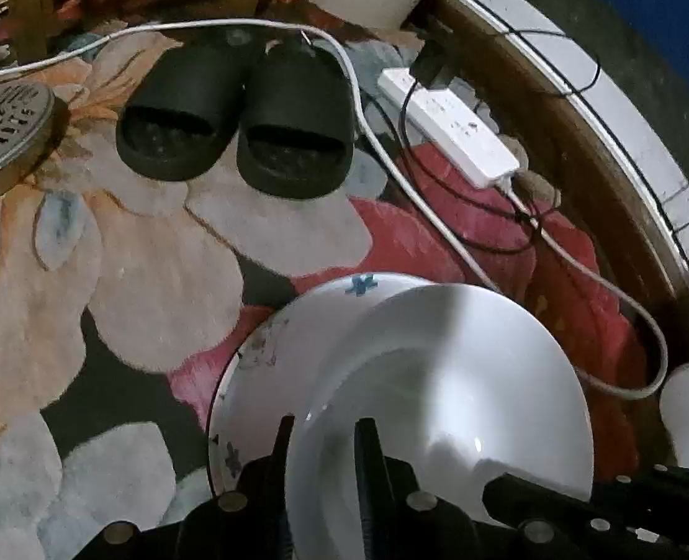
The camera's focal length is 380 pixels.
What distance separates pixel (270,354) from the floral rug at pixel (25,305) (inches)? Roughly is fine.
From pixel (270,354) to the floral rug at pixel (25,305) it is 7 inches.

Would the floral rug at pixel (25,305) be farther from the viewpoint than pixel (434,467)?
yes

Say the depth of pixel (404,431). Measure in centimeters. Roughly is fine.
From the lens, pixel (404,431) is about 14 centimeters away.

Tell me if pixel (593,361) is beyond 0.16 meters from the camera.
yes

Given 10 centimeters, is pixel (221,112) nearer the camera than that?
no

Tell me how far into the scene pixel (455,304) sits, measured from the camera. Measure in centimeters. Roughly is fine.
The distance from the camera to pixel (455,304) is 13 centimeters.

